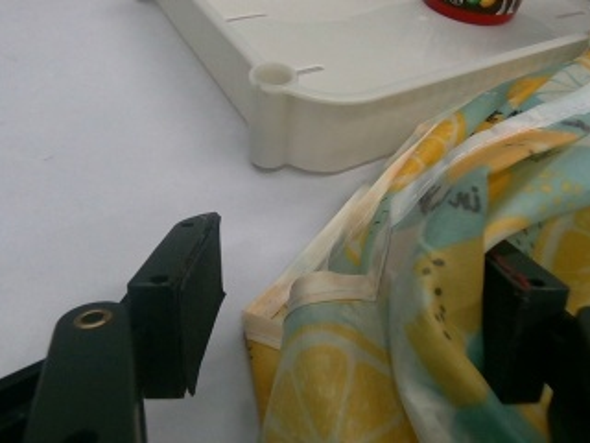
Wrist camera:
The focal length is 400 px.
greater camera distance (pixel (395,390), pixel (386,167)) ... Pixel (386,167)
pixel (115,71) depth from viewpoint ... 7.5 in
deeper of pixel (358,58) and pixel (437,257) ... Pixel (358,58)
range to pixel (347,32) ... 9.3 in
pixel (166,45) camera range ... 8.2 in
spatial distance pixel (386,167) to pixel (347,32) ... 4.7 in
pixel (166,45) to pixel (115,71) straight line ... 1.3 in
